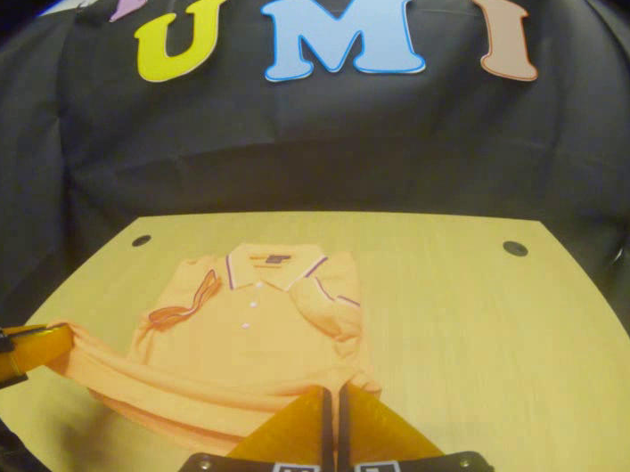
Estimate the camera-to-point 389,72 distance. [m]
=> Around 0.485 metres.
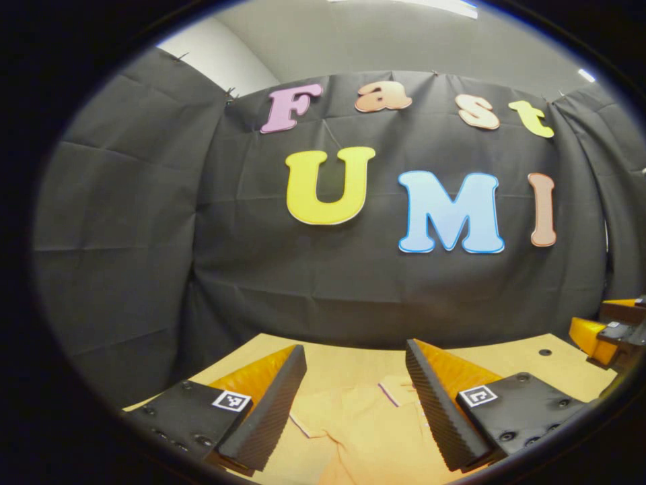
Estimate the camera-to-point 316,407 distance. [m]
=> Around 0.368 metres.
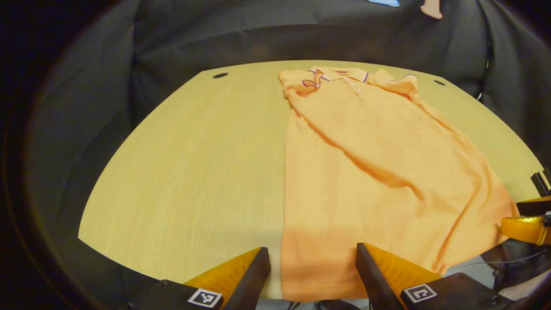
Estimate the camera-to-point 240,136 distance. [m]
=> Around 0.295 metres.
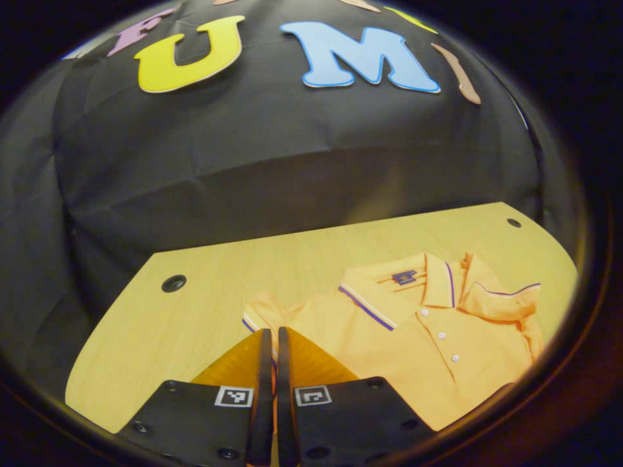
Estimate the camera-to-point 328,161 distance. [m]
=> Around 0.422 metres.
